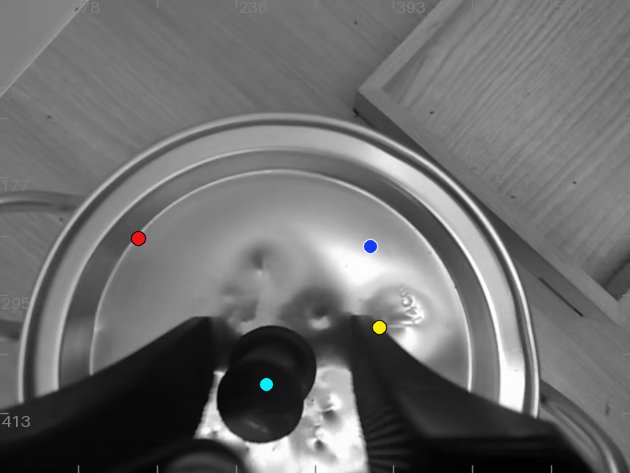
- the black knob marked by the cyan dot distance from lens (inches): 4.1
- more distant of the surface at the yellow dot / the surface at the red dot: surface at the red dot
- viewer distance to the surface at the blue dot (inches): 5.3
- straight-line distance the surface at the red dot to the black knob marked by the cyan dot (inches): 2.9
